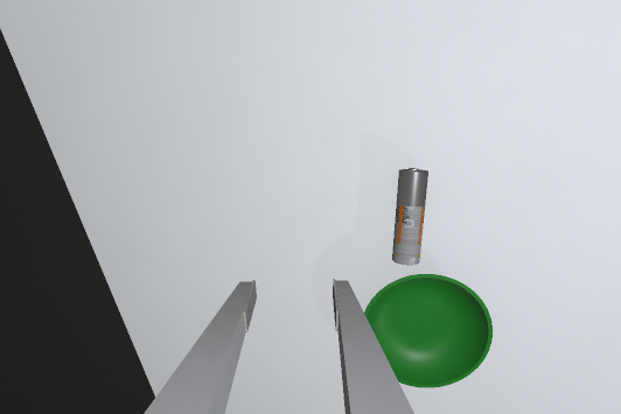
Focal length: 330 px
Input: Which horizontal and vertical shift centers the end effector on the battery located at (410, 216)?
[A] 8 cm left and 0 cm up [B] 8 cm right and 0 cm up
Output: B
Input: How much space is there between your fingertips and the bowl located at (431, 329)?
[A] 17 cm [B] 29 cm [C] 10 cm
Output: A
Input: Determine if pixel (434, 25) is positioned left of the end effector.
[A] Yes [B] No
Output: B
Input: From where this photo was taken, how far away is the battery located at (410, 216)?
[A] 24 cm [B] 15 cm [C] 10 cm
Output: A
